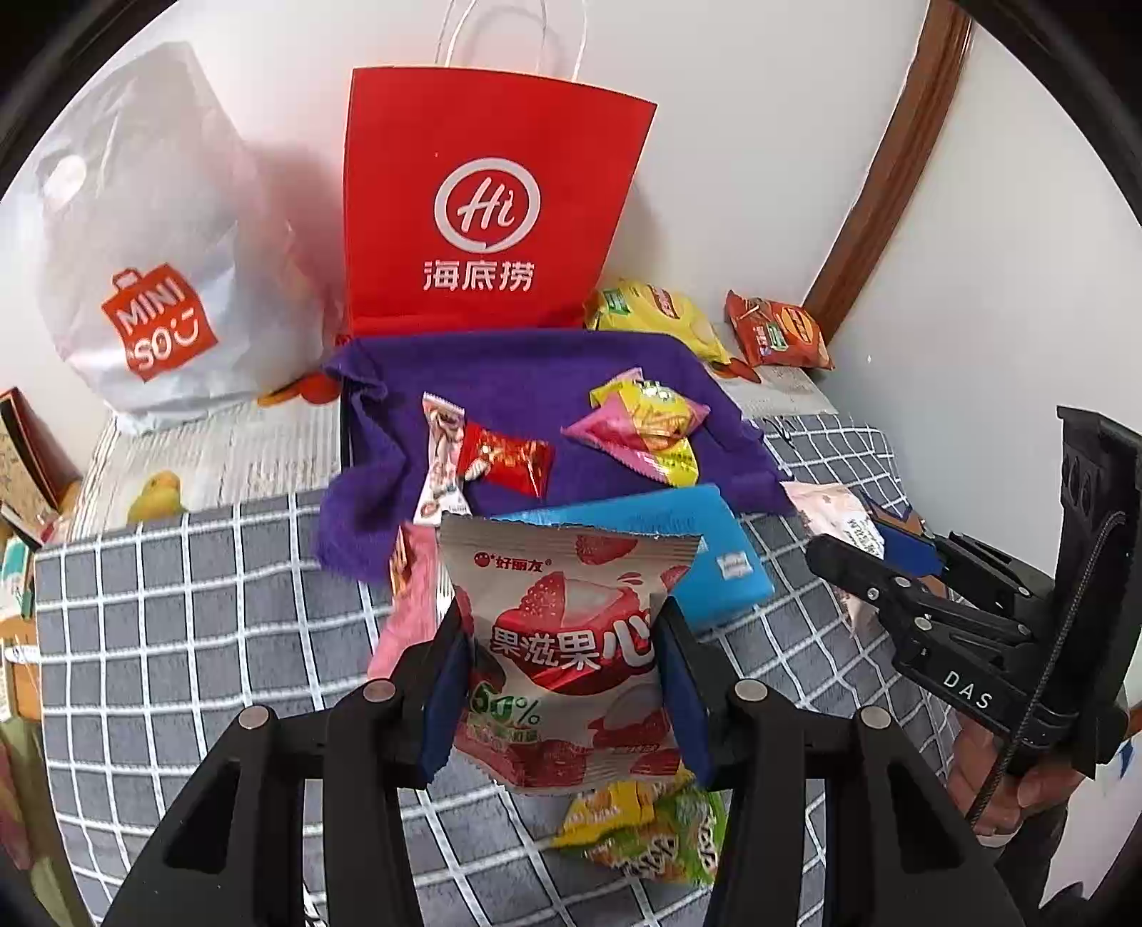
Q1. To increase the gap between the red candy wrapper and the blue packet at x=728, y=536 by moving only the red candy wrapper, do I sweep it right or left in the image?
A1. left

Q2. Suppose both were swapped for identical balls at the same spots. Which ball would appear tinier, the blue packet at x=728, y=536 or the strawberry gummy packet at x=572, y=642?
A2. the blue packet

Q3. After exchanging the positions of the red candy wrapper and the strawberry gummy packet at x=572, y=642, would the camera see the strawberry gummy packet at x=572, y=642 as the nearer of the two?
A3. no

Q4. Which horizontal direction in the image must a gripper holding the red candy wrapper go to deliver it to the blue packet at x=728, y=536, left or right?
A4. right

